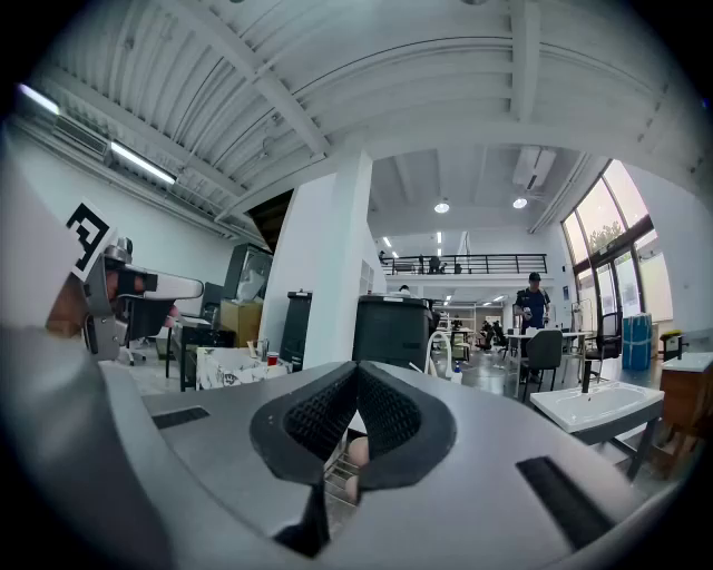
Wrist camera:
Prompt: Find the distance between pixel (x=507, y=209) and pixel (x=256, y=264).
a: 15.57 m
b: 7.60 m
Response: b: 7.60 m

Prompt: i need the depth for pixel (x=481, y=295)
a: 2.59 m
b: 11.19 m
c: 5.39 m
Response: c: 5.39 m

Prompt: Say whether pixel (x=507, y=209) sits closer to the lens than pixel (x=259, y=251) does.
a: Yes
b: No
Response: b: No

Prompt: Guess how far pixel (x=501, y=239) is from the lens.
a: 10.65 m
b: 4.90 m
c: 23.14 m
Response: b: 4.90 m

